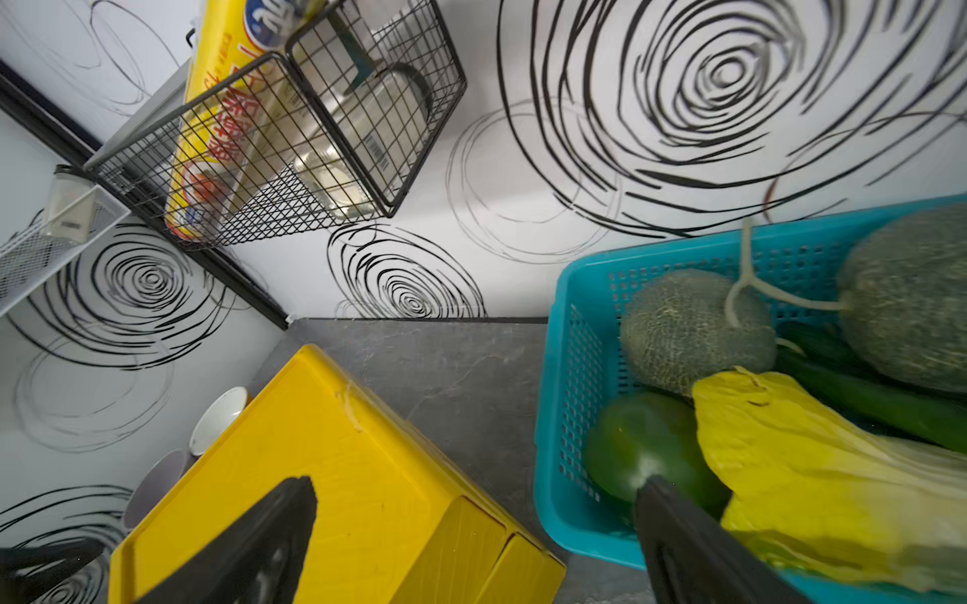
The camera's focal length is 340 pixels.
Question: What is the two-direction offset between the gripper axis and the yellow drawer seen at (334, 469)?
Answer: Move 8.4 cm left and 8.5 cm down.

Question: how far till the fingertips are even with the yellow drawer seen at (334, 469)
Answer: Approximately 7.4 cm.

